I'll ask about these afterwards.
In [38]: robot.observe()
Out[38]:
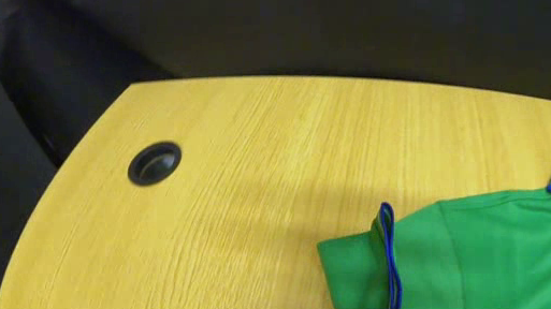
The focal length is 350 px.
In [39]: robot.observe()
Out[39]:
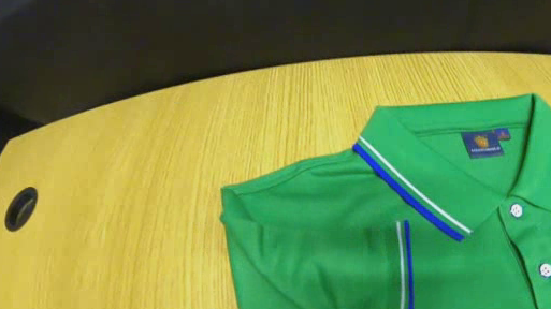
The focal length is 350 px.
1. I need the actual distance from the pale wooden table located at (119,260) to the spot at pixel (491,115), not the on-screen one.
~0.312m
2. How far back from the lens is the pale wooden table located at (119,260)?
~0.222m
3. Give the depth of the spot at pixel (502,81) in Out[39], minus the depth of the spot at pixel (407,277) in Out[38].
0.101m
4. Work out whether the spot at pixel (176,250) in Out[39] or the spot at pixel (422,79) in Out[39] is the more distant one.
the spot at pixel (422,79) in Out[39]
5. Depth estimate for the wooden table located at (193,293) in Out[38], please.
~0.203m
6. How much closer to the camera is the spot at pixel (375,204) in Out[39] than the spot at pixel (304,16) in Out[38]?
0.103m
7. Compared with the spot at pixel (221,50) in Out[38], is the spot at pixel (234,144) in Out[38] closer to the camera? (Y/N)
Y
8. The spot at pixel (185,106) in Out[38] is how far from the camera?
~0.369m
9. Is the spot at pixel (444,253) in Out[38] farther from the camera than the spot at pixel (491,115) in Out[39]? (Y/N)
N
